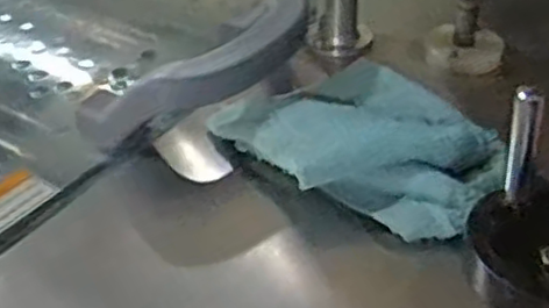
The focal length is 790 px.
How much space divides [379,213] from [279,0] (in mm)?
263

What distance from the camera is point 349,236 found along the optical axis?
598 millimetres

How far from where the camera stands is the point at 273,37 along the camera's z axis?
2.182ft

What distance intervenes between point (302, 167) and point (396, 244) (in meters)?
0.086

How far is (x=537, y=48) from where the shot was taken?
1061 mm

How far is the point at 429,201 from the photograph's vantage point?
0.566 m

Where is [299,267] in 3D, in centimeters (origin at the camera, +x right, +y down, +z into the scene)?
(1.6, 7.4, 52.7)

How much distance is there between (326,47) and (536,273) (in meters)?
0.411

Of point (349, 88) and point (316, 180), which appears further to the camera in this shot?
point (349, 88)

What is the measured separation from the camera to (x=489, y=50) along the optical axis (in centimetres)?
75.3

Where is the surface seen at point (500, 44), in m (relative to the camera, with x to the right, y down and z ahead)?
(0.219, -0.106, 0.767)

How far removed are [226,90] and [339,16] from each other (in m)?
0.193

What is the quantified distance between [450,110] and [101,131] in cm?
29.3

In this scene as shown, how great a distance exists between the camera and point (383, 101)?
0.713 metres

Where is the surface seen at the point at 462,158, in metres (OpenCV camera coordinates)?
(0.139, 0.003, 0.591)

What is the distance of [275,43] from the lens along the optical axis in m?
0.667

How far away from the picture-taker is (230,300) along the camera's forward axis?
500 millimetres

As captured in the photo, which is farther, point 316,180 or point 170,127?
point 170,127

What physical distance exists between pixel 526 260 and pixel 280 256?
0.169 m

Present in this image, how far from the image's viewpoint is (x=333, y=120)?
0.614m
